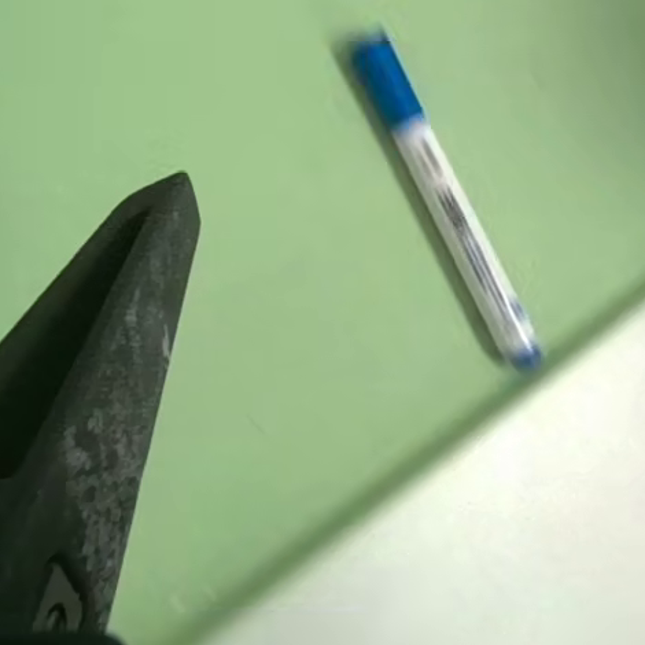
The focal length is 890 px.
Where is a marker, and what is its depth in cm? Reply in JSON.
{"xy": [443, 199], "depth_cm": 34.6}
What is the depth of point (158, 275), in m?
0.107
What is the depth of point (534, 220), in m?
0.380
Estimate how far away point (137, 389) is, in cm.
9.9
